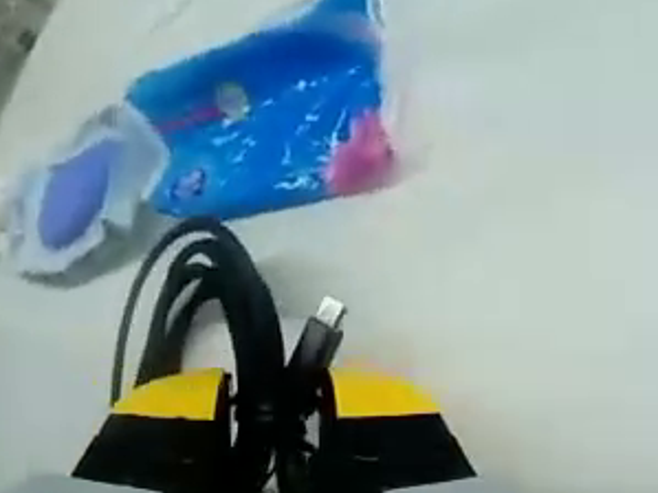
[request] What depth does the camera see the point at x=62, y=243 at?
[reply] roughly 10.7 in
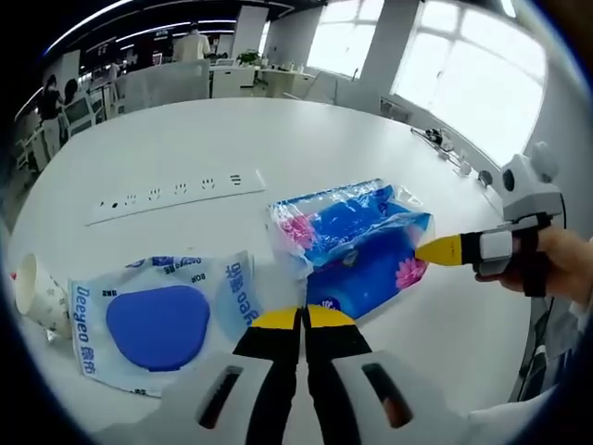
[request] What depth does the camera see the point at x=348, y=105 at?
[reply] roughly 42.3 in
